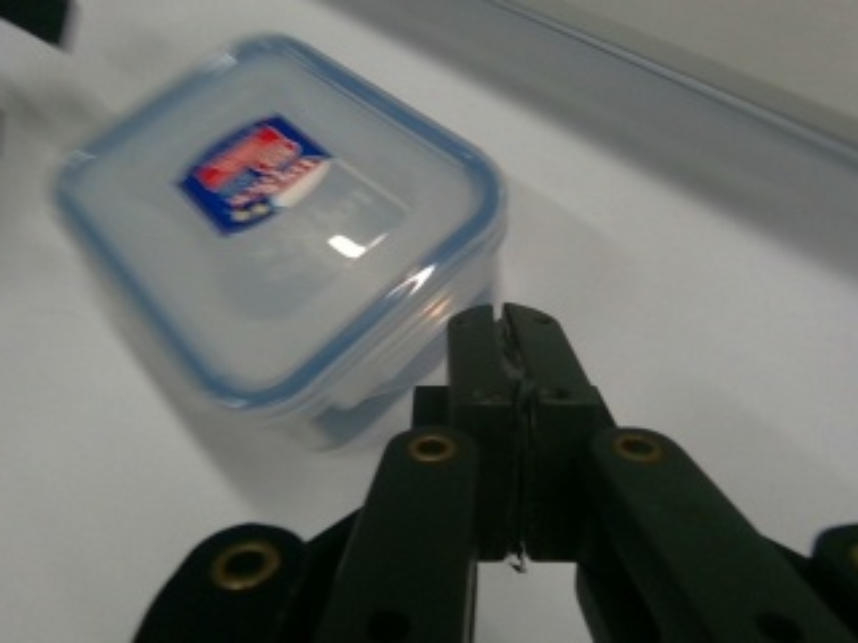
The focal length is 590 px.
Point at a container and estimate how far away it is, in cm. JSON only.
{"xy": [282, 212], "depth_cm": 15.1}
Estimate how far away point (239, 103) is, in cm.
17.9
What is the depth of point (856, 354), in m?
0.16
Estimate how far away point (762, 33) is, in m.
0.21
